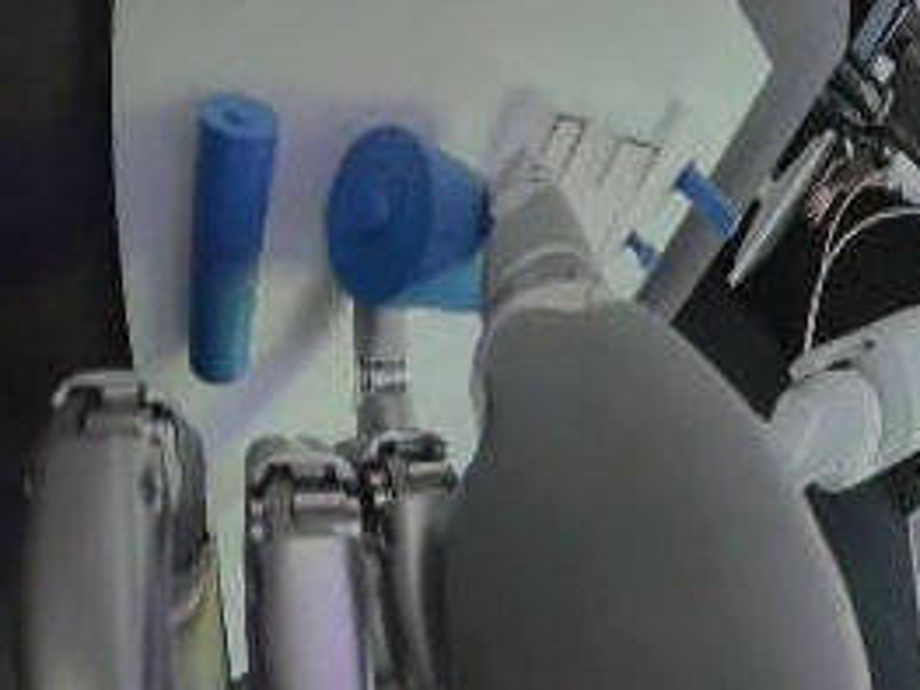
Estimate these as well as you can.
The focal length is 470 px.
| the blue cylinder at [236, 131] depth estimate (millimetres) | 67 |
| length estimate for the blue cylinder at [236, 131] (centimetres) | 4.8 |
